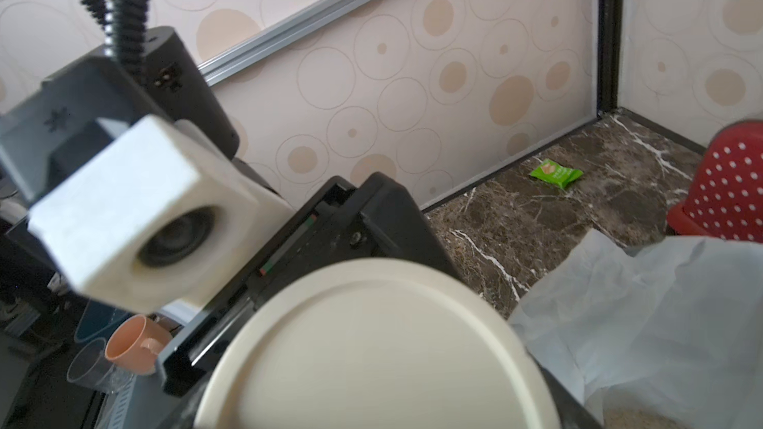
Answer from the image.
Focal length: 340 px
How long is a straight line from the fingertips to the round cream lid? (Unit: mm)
21 millimetres from the fingertips.
